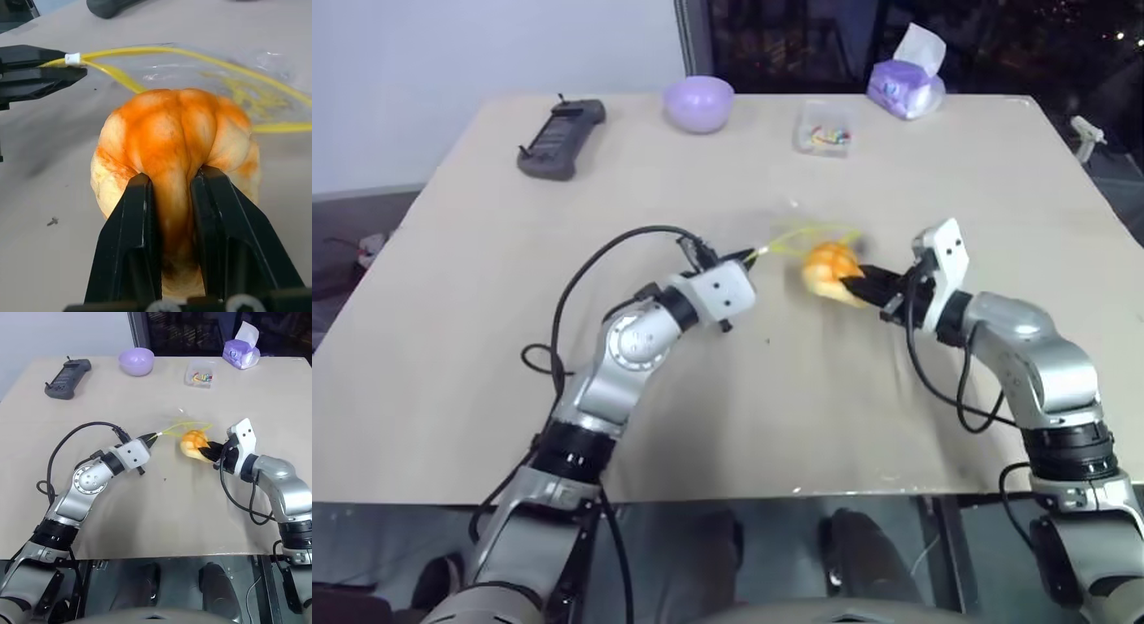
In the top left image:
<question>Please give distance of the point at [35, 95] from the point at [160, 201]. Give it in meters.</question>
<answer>About 0.14 m.</answer>
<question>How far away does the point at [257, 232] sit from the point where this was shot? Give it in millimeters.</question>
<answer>Roughly 62 mm.</answer>
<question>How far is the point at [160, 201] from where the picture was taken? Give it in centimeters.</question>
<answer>It's roughly 8 cm from the lens.</answer>
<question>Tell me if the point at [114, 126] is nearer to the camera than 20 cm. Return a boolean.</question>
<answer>true</answer>
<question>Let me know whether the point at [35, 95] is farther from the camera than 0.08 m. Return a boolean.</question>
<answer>true</answer>
